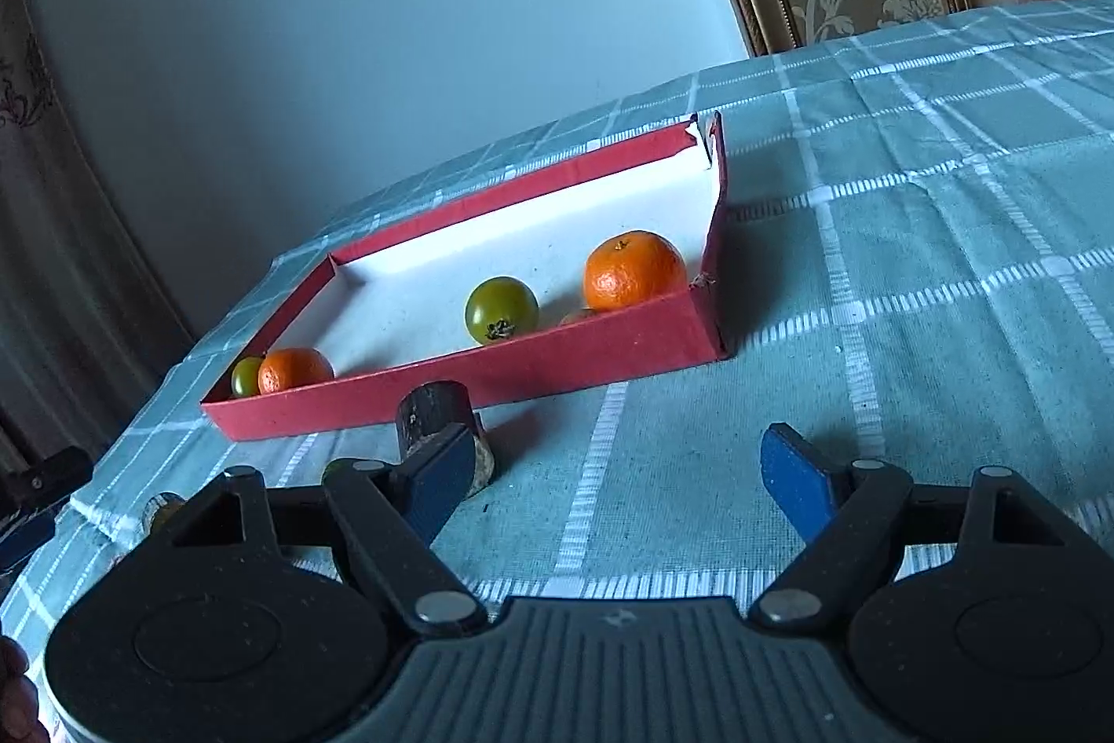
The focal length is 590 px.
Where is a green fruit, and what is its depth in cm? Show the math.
Location: (500, 310)
Endpoints: (464, 318), (535, 298)
Span in the image = √((535 − 464)² + (318 − 298)²) = 74 px
True span ≈ 3.5 cm
Distance from the camera = focal length × true span / span in the image = 590 × 3.5 / 74 = 27.9 cm
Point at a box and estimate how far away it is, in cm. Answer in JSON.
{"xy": [382, 303], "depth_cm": 39.2}
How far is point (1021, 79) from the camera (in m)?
0.33
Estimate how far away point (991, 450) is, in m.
0.14
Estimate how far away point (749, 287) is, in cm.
25.1
